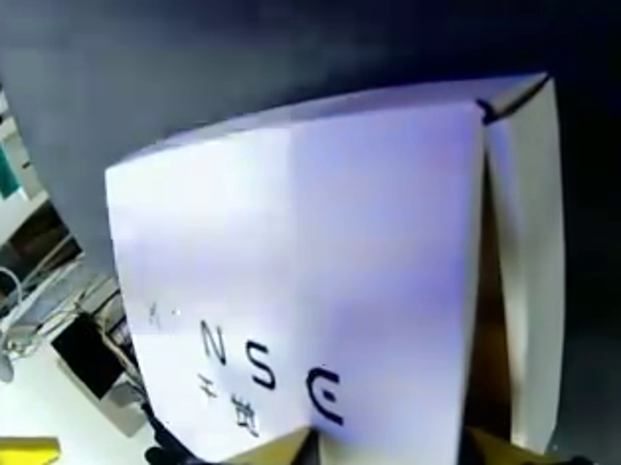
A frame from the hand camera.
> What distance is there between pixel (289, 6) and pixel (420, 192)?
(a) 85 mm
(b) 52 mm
a
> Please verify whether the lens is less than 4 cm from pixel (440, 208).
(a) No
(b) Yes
a
